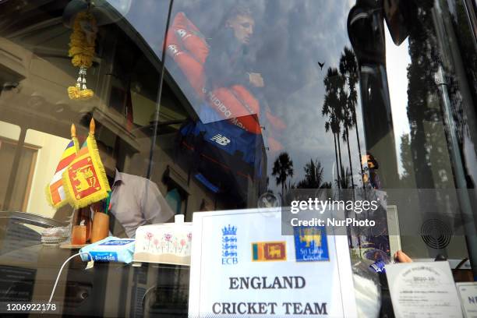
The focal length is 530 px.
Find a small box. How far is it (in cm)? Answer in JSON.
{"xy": [164, 242], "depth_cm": 172.1}
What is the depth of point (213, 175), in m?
1.880
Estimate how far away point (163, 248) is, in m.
1.717
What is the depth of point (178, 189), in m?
1.952
